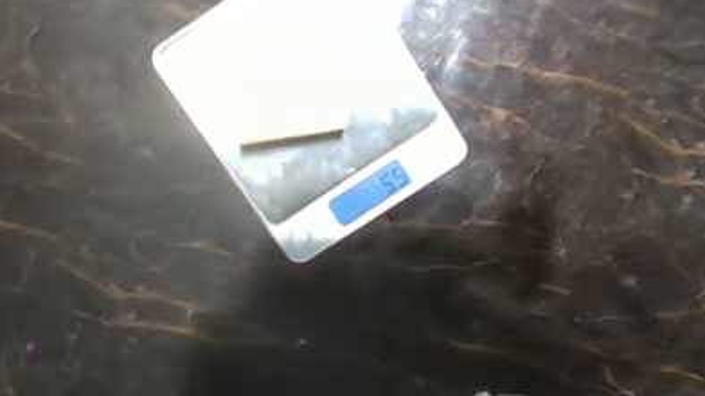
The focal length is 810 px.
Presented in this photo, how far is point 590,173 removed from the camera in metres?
0.419

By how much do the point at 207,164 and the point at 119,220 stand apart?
0.053 meters

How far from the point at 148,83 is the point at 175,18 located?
0.113ft

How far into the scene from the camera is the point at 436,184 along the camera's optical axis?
16.40 inches

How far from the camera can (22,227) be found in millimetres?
414

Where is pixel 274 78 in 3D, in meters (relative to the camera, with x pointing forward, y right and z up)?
(0.404, -0.039, 0.059)

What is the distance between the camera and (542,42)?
0.411 m

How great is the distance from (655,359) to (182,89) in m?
0.283

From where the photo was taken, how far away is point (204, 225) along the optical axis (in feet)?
1.364

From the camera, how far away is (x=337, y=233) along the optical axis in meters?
0.411

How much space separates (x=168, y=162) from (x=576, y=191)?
8.22 inches

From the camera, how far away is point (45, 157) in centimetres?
41.0

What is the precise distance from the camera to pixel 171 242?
41.7 cm

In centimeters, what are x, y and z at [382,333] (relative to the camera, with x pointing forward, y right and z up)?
(42.5, 1.6, -7.1)

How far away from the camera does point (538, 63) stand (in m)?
0.412

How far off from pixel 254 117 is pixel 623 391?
0.795 feet

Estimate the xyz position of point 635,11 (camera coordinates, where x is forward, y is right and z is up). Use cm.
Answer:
(41.1, 14.1, 9.2)
